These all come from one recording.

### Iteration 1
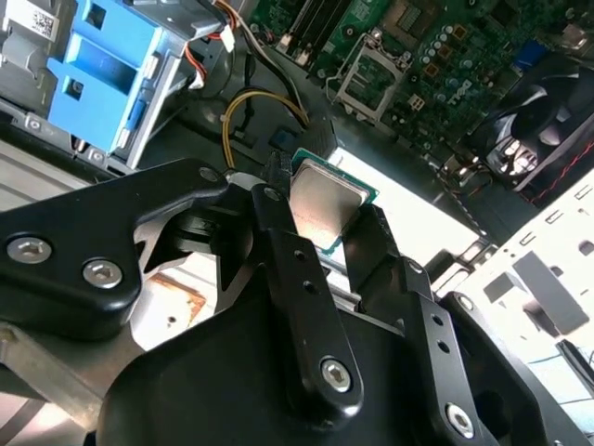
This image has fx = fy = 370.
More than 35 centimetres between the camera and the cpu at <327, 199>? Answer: No
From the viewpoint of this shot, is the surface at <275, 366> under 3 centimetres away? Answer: No
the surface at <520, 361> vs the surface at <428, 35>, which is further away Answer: The surface at <428, 35>
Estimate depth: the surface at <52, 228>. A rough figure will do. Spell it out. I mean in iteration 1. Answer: Seven centimetres

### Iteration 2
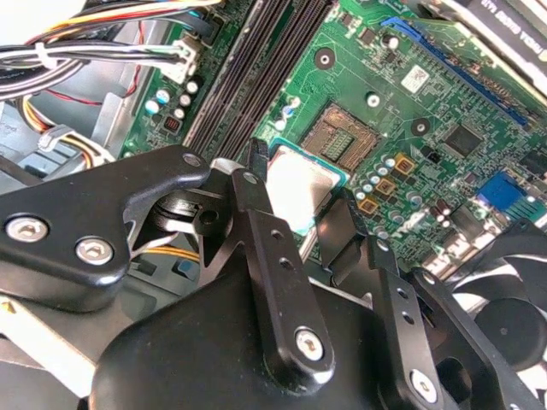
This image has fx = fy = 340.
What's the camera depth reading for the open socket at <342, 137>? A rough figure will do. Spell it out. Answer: Twenty-one centimetres
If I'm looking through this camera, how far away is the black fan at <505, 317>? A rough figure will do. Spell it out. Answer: Seventeen centimetres
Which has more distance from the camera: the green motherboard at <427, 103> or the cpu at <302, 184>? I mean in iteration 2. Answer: The green motherboard
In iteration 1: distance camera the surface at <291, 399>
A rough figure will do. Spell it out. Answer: Six centimetres
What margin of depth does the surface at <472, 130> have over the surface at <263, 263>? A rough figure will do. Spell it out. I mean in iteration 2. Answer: Thirteen centimetres
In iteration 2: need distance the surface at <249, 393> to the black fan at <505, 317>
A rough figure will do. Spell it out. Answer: Seventeen centimetres
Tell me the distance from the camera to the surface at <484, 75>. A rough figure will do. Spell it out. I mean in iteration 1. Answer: Thirty-four centimetres
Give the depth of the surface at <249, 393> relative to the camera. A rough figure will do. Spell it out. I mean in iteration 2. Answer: Six centimetres
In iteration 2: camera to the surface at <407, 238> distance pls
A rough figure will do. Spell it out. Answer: Twenty-six centimetres
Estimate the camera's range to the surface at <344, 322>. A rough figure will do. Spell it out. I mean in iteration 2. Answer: Eight centimetres
